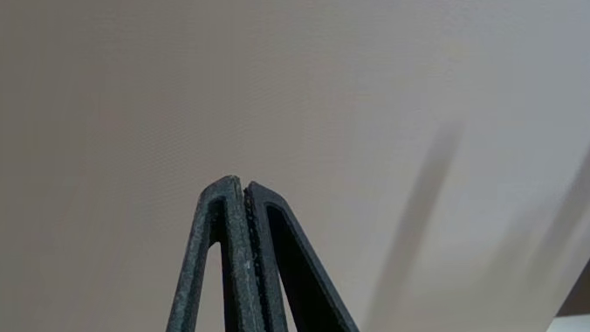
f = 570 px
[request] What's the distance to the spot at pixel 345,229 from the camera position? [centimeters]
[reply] around 56.6 centimeters
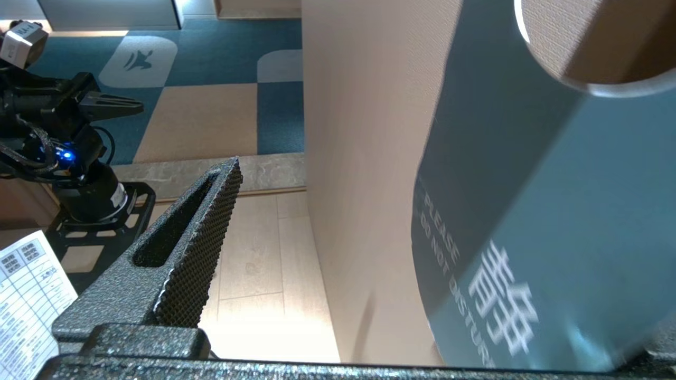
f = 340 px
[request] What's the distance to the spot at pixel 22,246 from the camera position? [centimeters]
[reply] around 31.4 centimeters
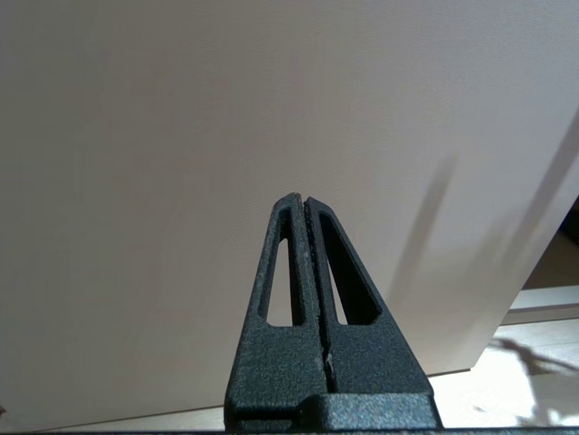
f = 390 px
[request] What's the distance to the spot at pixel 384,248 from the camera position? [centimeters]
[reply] around 58.2 centimeters
